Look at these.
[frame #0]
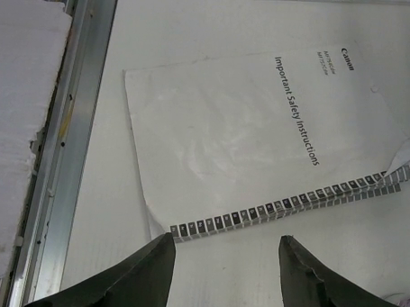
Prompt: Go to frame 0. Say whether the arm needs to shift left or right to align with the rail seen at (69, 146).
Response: Left.

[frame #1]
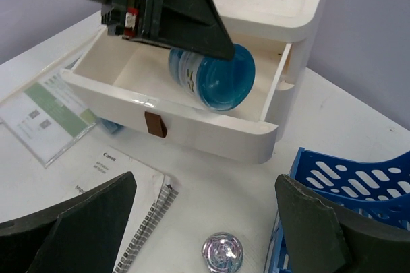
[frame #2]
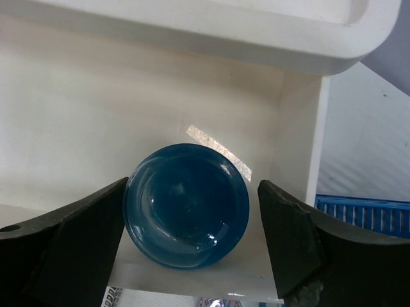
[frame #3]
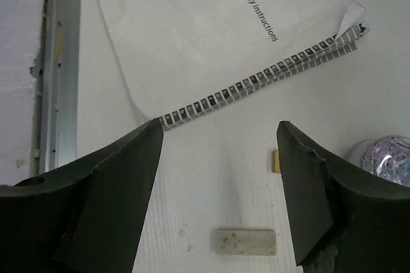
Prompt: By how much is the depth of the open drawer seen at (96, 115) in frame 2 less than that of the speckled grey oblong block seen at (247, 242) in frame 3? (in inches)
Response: 3.1 inches.

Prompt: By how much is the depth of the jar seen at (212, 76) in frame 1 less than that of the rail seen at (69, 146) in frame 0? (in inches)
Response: 3.7 inches.

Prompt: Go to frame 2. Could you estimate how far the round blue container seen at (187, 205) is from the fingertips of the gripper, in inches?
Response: 0.9 inches.

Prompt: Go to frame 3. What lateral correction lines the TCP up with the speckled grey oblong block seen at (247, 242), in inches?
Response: 0.8 inches right.

